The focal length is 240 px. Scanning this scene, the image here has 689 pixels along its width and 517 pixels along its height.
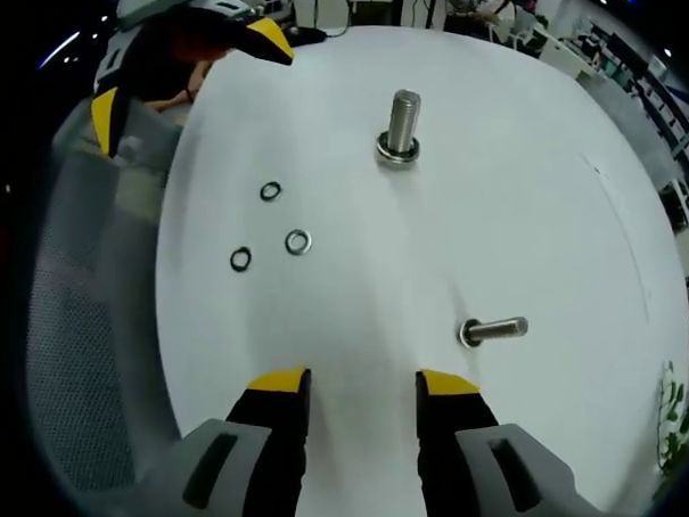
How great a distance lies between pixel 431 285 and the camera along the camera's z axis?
6.07 inches

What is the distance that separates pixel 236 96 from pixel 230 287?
0.870ft

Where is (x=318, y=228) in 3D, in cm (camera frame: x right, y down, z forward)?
(-1.9, -2.2, 17.2)

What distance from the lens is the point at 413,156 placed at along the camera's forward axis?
174mm

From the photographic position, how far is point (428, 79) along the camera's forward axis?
0.808 ft

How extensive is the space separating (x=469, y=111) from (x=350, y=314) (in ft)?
0.875

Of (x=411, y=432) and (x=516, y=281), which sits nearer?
(x=411, y=432)

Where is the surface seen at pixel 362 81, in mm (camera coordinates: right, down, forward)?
(20, -221, 242)

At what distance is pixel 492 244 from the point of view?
0.163 metres

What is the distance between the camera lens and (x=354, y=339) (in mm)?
145

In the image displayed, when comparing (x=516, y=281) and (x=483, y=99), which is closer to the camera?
(x=516, y=281)

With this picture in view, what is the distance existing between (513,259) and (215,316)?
0.229 meters

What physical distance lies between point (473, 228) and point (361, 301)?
0.103 m

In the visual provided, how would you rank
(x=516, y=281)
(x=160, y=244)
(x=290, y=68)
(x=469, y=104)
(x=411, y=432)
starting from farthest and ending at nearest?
(x=290, y=68) → (x=469, y=104) → (x=160, y=244) → (x=516, y=281) → (x=411, y=432)

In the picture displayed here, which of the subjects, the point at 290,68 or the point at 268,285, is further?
the point at 290,68

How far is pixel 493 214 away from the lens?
0.563ft

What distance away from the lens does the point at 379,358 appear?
0.140 metres

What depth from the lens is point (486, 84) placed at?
0.826 feet

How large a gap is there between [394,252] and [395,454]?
0.459 ft

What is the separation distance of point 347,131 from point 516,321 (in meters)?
0.205

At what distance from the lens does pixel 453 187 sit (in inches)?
7.12

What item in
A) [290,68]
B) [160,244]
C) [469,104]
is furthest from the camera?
[290,68]

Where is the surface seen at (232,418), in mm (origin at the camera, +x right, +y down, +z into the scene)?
(-41, 57, 66)
